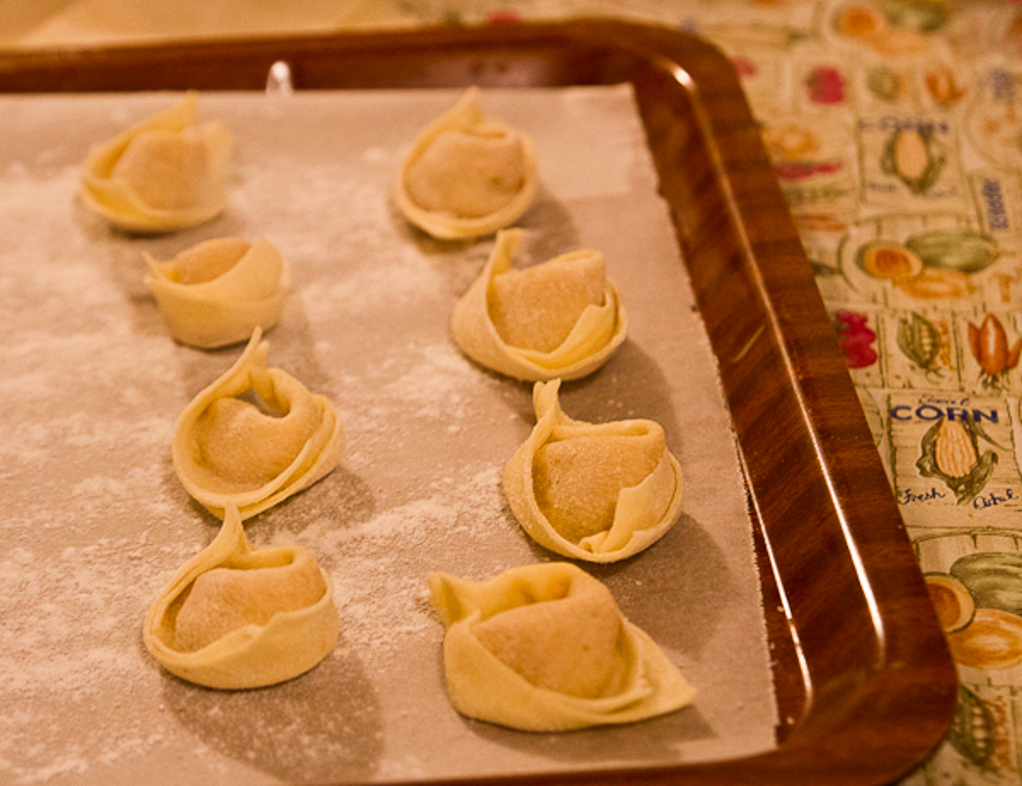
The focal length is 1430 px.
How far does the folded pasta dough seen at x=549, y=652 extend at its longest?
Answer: ~5.2 cm
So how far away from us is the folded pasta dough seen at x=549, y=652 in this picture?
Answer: ~27.6 cm
